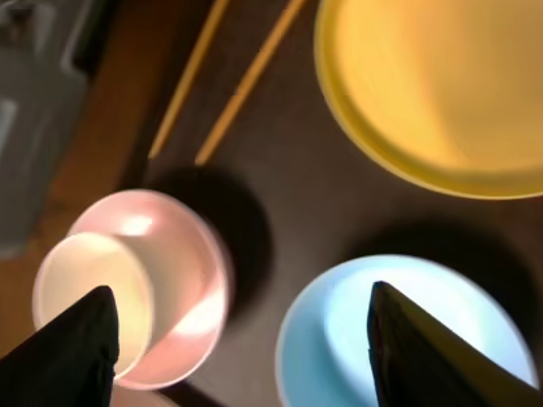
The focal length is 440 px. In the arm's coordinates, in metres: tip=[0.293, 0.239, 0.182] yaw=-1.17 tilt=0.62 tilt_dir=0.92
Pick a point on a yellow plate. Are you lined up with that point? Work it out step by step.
Yellow plate: pixel (493, 30)
Spot straight below the gripper: (336, 249)
Offset right in the picture: about 0.091 m
Offset up in the picture: about 0.129 m
Picture right, in the arm's axes = (cos(yaw), sin(yaw)) = (cos(-1.17), sin(-1.17)) = (0.390, -0.921)
Picture up, in the arm's axes = (-sin(yaw), cos(yaw)) = (0.921, 0.390)
Move = offset right * picture right + offset up * picture up = 0.091 * (0.390, -0.921) + 0.129 * (0.921, 0.390) = (0.154, -0.034) m
Target = tip + move = (0.293, 0.239) + (0.154, -0.034) = (0.447, 0.205) m
Length of the move = sqrt(0.154^2 + (-0.034)^2) = 0.158 m
Lined up (within 0.02 m)? 0.158 >= 0.02, so no
